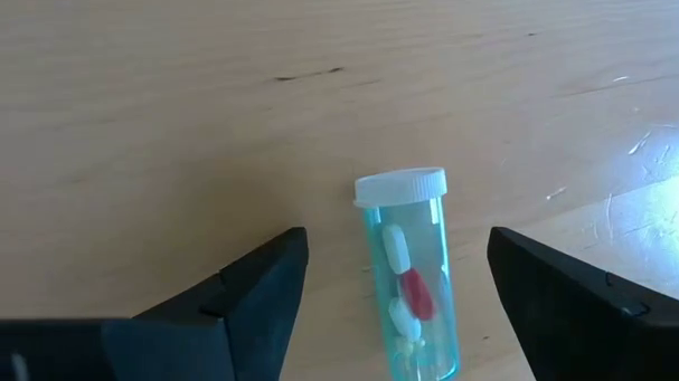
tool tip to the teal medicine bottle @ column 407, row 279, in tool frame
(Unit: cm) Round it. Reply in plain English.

For the jaws to reach the teal medicine bottle @ column 407, row 279, they need to travel 0 cm to the right, 1 cm down and 0 cm back.

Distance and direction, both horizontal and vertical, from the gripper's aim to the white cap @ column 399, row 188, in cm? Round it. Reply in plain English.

Aligning the claw with the white cap @ column 399, row 188 in the gripper's own frame takes 0 cm to the right and 2 cm up.

